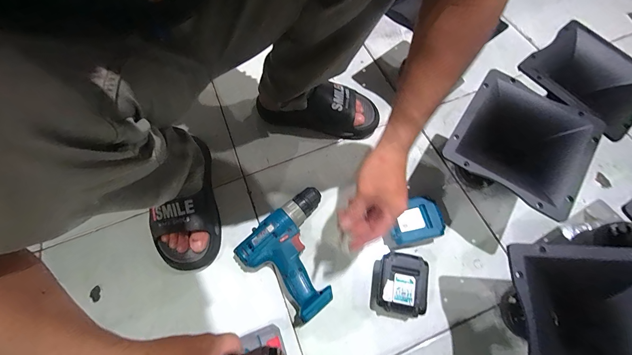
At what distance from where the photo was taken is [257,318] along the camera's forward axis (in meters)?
0.47

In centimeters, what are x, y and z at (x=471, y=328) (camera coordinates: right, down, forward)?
(25.8, 25.0, 46.1)

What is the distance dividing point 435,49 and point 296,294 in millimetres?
395

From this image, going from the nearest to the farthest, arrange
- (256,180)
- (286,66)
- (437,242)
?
(286,66), (437,242), (256,180)

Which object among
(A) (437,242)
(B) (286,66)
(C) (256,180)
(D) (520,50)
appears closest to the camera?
(B) (286,66)

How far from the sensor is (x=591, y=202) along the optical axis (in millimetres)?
546

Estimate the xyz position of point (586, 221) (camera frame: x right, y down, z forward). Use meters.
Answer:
(0.511, 0.083, 0.526)

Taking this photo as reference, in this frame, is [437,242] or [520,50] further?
[520,50]

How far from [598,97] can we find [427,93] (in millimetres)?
476

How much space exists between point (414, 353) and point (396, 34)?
2.385 ft

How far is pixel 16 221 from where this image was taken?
0.16m

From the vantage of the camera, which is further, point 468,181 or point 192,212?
point 468,181

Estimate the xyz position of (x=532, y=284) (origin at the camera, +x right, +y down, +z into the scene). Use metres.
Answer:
(0.268, 0.132, 0.344)

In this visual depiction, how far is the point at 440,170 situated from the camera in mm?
579

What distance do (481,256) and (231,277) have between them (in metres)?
0.45

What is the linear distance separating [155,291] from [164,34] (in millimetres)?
424

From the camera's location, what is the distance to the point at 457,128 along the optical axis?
0.43m

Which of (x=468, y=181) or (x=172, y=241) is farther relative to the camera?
(x=468, y=181)

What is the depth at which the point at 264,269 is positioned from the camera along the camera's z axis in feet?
1.65

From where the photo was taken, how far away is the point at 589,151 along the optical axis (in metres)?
0.42

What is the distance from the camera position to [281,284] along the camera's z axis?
495 mm

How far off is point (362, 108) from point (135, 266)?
0.55 metres

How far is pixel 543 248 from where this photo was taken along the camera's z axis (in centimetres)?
34.9
